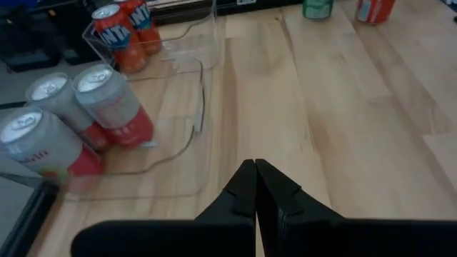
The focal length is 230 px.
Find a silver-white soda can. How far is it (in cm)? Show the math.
Position in the image: (40, 143)
Edge pixels: (38, 172), (64, 125)
Size in pixels = √((64 - 38)² + (172 - 125)²) = 54 px
Actual size ≈ 6.5 cm
Distance from the camera = focal length × actual size / size in pixels = 230 × 6.5 / 54 = 27.7 cm
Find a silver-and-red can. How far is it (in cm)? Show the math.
Position in the image: (105, 96)
Edge pixels: (84, 70), (148, 141)
Size in pixels = √((148 - 84)² + (141 - 70)²) = 96 px
Actual size ≈ 13.5 cm
Distance from the camera = focal length × actual size / size in pixels = 230 × 13.5 / 96 = 32.3 cm
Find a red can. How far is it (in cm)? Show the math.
Position in the image: (111, 23)
Edge pixels: (109, 44), (134, 31)
Size in pixels = √((134 - 109)² + (44 - 31)²) = 28 px
Actual size ≈ 5.7 cm
Distance from the camera = focal length × actual size / size in pixels = 230 × 5.7 / 28 = 46.8 cm
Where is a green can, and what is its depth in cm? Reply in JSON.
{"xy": [321, 13], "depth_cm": 51.4}
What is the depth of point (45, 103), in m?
0.291
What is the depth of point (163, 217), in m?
0.298
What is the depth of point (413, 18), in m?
0.479
